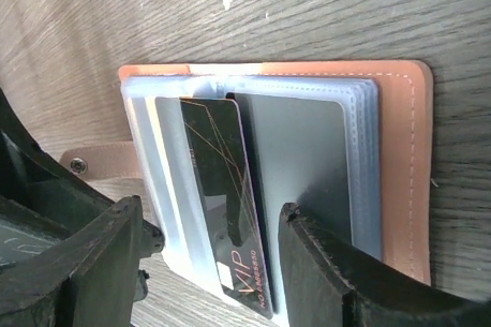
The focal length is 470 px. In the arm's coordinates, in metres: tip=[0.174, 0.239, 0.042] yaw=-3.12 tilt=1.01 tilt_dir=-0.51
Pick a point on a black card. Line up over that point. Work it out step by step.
Black card: at (224, 204)
Spot straight below the gripper: (254, 195)
Error right in the image ≈ -0.016 m
Error up in the image ≈ -0.011 m
Image right, in the arm's axes = (cos(yaw), sin(yaw)) = (cos(-3.12), sin(-3.12)) = (-1.000, -0.022)
Image up, in the arm's axes = (-sin(yaw), cos(yaw)) = (0.022, -1.000)
Move = error right · image right + error up · image up = -0.016 · (-1.000, -0.022) + (-0.011) · (0.022, -1.000) = (0.016, 0.011) m
Goal = tip + move = (0.174, 0.239) + (0.016, 0.011) = (0.190, 0.250) m
Length of the move = √(0.016² + 0.011²) = 0.019 m
Lined up before moving (within 0.02 m)? 0.019 < 0.02, so yes
